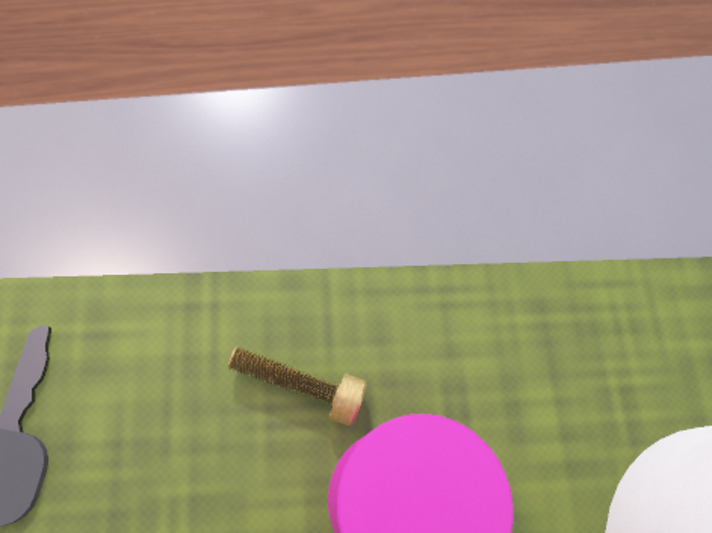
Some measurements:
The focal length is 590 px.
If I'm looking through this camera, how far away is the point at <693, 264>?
Approx. 8.8 inches.
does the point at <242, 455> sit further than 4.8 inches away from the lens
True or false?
True.
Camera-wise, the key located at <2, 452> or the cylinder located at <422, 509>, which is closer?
The cylinder.
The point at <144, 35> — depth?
Approx. 46.1 inches.
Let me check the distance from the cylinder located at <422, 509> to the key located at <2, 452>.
Approx. 5.0 inches.
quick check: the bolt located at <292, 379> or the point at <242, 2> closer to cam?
The bolt located at <292, 379>.
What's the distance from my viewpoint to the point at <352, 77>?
Approx. 46.5 inches.
